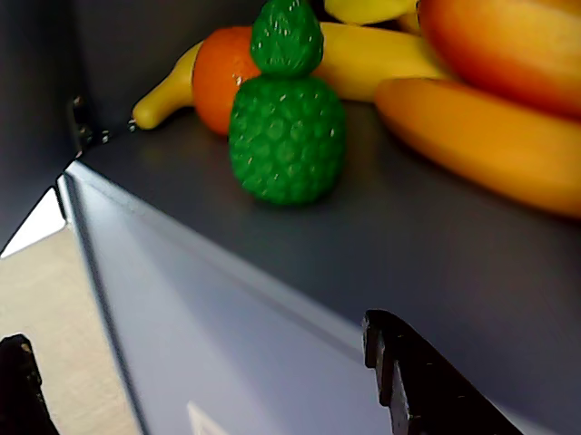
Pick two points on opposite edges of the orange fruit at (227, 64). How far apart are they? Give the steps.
True size ≈ 4.3 cm
Opposite edges: (199, 115), (249, 26)
Apparent size = √((249 - 199)² + (115 - 26)²) = 102 px
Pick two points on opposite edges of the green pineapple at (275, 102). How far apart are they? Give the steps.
True size ≈ 3.5 cm
Opposite edges: (233, 102), (340, 102)
Apparent size = 340 - 233 = 107 px
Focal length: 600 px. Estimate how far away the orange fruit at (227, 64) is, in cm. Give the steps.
Depth = focal length × true size / apparent size = 600 × 4.3 / 102 = 25.3 cm
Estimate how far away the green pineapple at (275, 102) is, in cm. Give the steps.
Depth = focal length × true size / apparent size = 600 × 3.5 / 107 = 19.6 cm
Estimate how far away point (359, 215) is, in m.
0.202
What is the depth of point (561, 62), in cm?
17.7
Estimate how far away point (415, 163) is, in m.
0.226
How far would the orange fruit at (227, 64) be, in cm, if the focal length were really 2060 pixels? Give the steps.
Depth = focal length × true size / apparent size = 2060 × 4.3 / 102 = 86.8 cm
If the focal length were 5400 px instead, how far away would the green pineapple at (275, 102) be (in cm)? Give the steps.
Depth = focal length × true size / apparent size = 5400 × 3.5 / 107 = 176.6 cm
